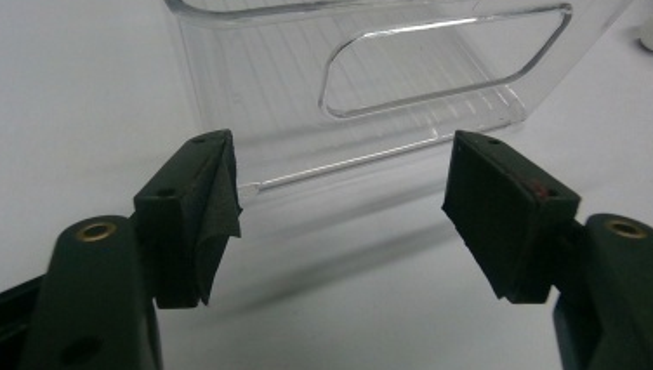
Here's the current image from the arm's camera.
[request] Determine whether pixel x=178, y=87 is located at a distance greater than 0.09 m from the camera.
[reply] Yes.
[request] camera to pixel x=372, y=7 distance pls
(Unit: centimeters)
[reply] 8.7 cm.
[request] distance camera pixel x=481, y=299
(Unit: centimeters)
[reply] 14.0 cm.
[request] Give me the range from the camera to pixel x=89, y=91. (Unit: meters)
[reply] 0.159 m.
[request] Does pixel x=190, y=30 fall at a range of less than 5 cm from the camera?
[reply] No.
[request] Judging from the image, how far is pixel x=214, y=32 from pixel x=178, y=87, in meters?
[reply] 0.096 m.
